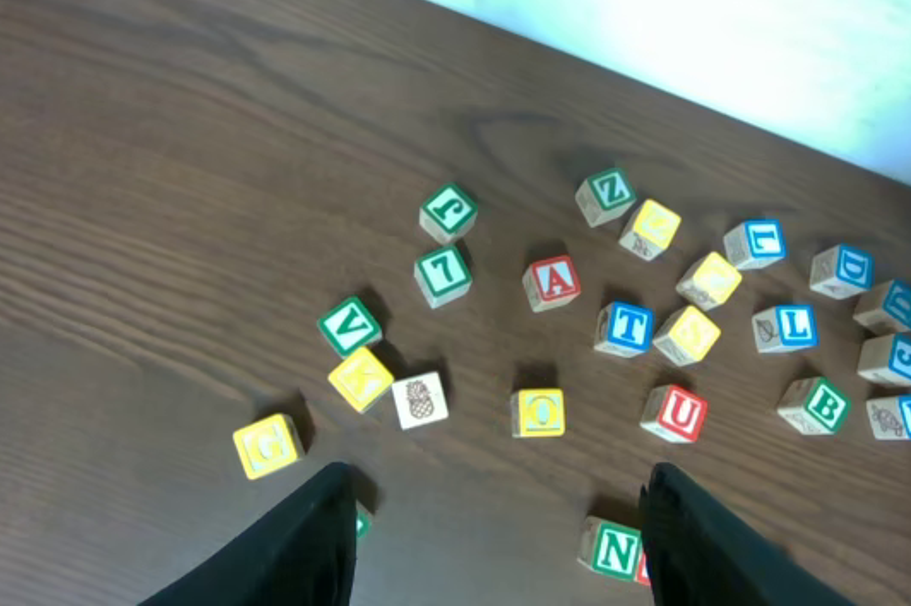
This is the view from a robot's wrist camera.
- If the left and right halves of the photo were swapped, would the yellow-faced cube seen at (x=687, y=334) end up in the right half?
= no
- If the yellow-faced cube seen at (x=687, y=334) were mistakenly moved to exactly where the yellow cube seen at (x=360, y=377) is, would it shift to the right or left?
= left
